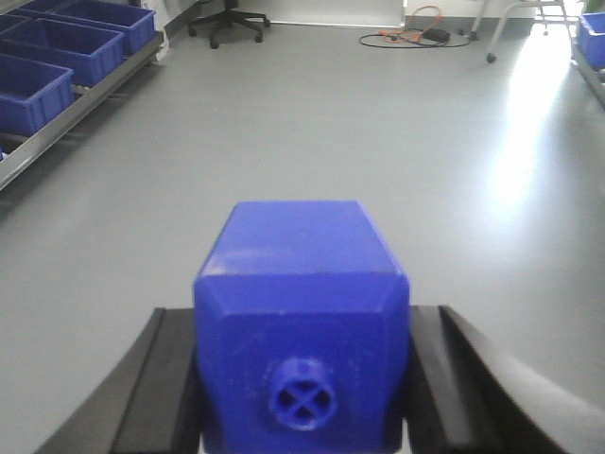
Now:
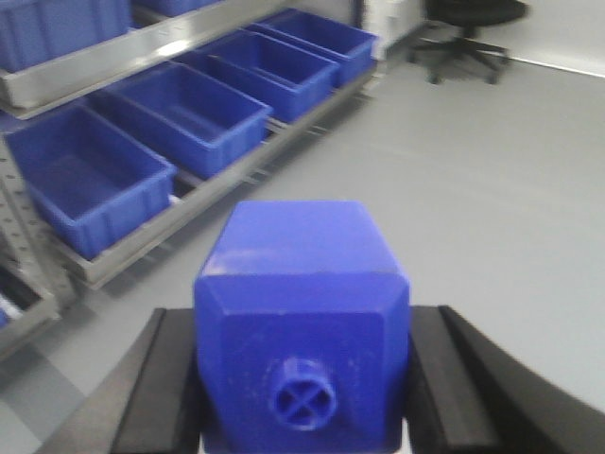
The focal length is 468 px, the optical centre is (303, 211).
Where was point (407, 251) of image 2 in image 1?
[407, 254]
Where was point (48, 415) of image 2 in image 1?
[41, 424]
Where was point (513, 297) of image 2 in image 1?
[515, 302]
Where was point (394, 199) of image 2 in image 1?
[394, 201]
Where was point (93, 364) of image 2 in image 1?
[87, 371]
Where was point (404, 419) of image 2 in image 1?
on the gripper
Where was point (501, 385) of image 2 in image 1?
on the gripper
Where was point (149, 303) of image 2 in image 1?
[145, 308]
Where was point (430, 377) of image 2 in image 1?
on the gripper
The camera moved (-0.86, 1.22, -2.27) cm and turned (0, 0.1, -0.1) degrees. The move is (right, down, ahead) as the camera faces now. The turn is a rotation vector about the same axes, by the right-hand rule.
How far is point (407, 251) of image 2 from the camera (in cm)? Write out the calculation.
In image 1: (407, 254)
Lens distortion: small
Corrected for the turn = (407, 254) rotated by (0, -0.1, 0.1) degrees = (406, 254)
Disparity in y = 254 - 251 = 3 px, too small to triangulate
Depth ≈ 156.8 cm
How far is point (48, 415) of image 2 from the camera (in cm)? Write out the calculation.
In image 1: (41, 424)
Lens distortion: small
Corrected for the turn = (41, 424) rotated by (0, -0.1, 0.1) degrees = (40, 424)
Disparity in y = 424 - 415 = 9 px, too small to triangulate
Depth ≈ 116.1 cm
